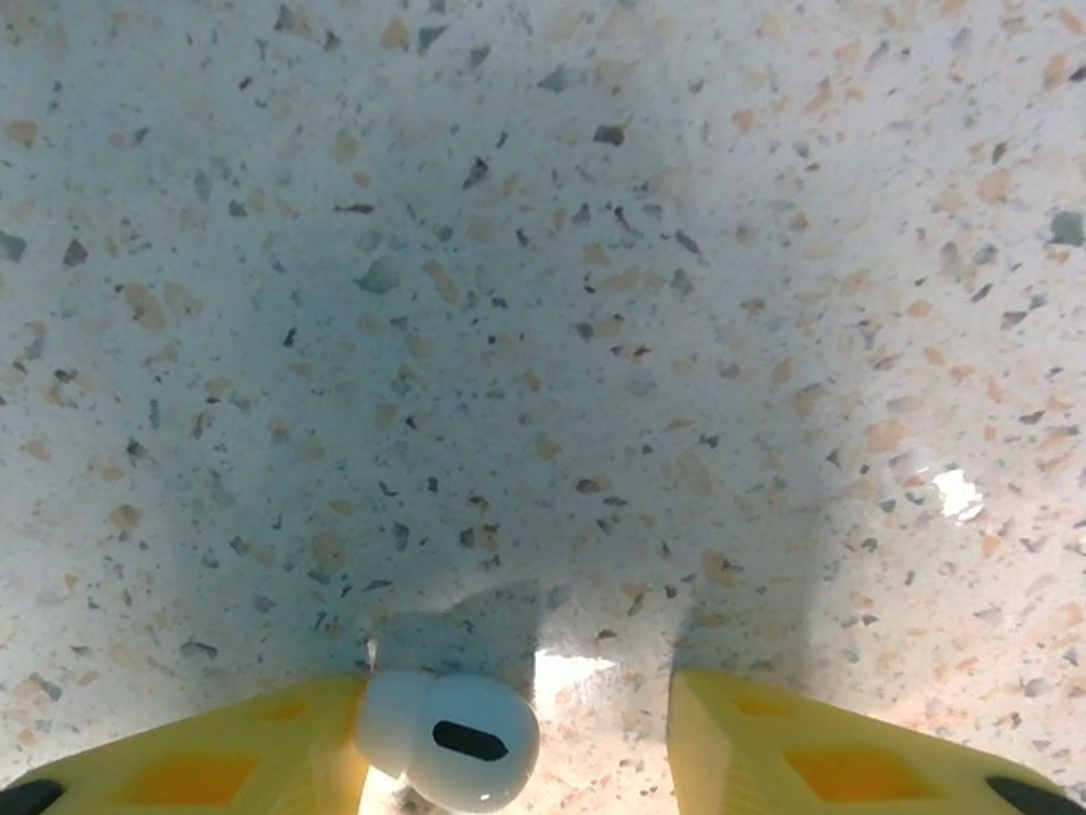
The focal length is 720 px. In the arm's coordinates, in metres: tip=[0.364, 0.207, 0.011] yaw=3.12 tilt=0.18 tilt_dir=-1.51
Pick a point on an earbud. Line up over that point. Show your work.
Earbud: pixel (460, 733)
Going straight down, the gripper lands at: (516, 706)
Offset right in the image ≈ -0.006 m
Offset up in the image ≈ 0.006 m, ignoring height (the point only appears below the landing spot because of the viewpoint)
Image right, in the arm's axes = (cos(yaw), sin(yaw)) = (cos(3.12), sin(3.12)) = (-1.000, 0.022)
Image up, in the arm's axes = (-sin(yaw), cos(yaw)) = (-0.022, -1.000)
Move = offset right × image right + offset up × image up = -0.006 × (-1.000, 0.022) + 0.006 × (-0.022, -1.000) = (0.006, -0.006) m
New position = tip + move = (0.364, 0.207) + (0.006, -0.006) = (0.370, 0.201) m
Distance to move = √(0.006² + (-0.006)²) = 0.008 m
Already lined up (within 0.02 m)? 0.008 < 0.02, so yes
